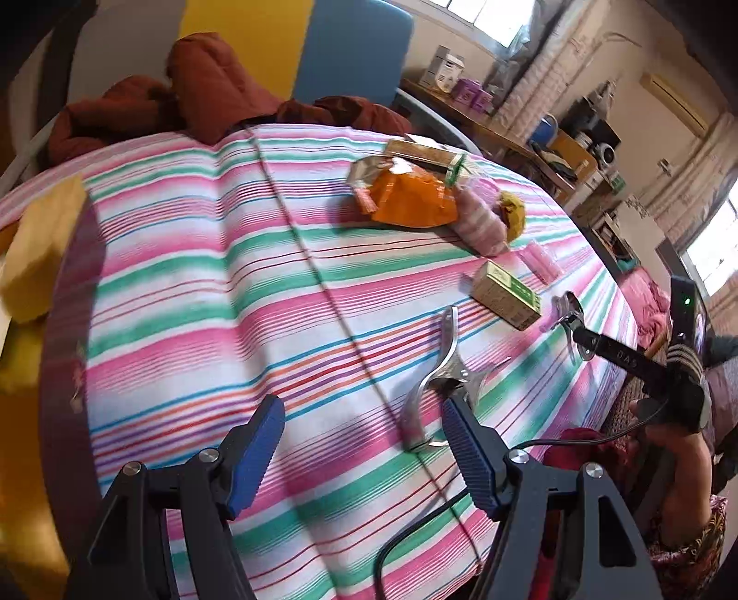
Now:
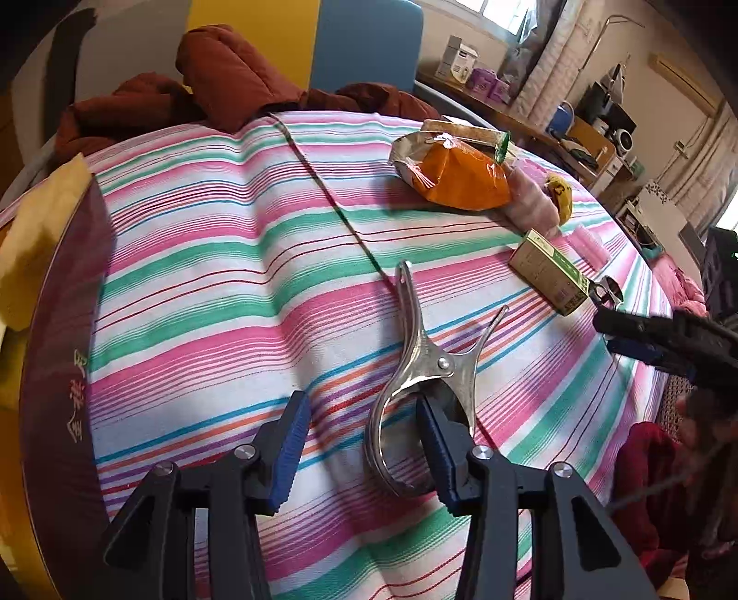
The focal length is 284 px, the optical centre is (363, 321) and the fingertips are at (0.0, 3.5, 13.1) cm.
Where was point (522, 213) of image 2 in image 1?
[468, 230]
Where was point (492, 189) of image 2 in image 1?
[439, 209]
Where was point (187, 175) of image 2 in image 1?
[168, 189]
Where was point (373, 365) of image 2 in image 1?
[308, 360]
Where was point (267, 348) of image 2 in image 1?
[227, 344]
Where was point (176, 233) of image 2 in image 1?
[158, 244]
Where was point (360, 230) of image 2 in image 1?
[311, 247]
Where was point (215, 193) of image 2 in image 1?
[192, 208]
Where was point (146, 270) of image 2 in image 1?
[133, 277]
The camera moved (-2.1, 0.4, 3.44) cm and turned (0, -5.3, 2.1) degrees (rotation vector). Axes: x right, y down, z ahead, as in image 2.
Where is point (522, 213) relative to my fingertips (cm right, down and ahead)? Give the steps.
Match in image 1: (468, 230)
Lens distortion: too large to triangulate
Estimated depth: about 23.0 cm
Right of the camera: about 15.4 cm
Down from the camera: about -10.5 cm
From the fingertips = (right, down, depth) - fingertips = (15.4, -10.5, 23.0) - (0.0, 3.5, 13.1) = (15.4, -14.0, 9.9) cm
Would closing now pinch that exact spot? no
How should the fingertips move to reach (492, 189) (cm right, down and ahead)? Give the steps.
Match in image 1: (439, 209)
Lens distortion: too large to triangulate
Estimated depth: about 20.8 cm
Right of the camera: about 11.2 cm
Down from the camera: about -11.5 cm
From the fingertips = (right, down, depth) - fingertips = (11.2, -11.5, 20.8) - (0.0, 3.5, 13.1) = (11.2, -15.0, 7.7) cm
Would closing now pinch that exact spot? no
